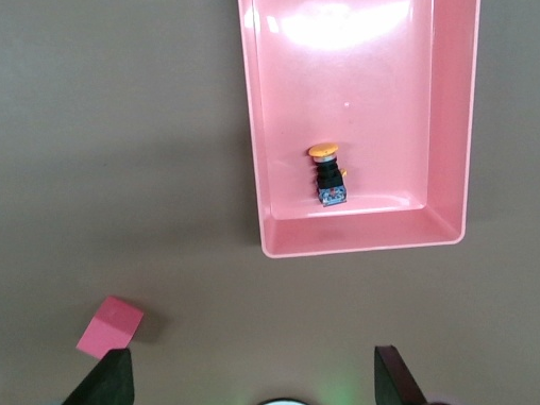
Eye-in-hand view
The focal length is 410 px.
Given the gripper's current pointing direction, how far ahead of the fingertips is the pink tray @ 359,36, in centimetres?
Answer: roughly 36.6 cm
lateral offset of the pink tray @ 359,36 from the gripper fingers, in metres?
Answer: 0.111 m right
